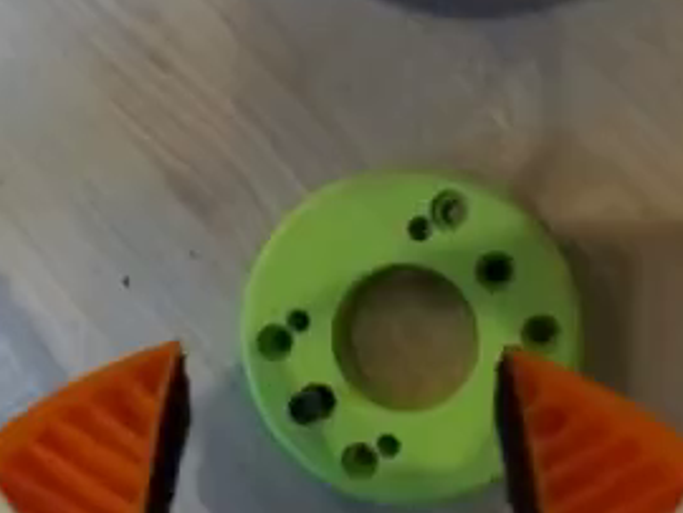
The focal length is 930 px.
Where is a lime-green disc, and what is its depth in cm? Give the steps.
Location: (388, 221)
Opposite edges: (304, 467), (500, 196)
Span in pixels = sqrt((500 - 304)**2 + (467 - 196)**2) = 334 px
Actual span ~ 8.7 cm
Depth = focal length * actual span / span in pixels = 930 * 8.7 / 334 = 24.2 cm
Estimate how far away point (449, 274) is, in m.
0.235
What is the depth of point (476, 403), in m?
0.235
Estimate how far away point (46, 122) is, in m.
0.276
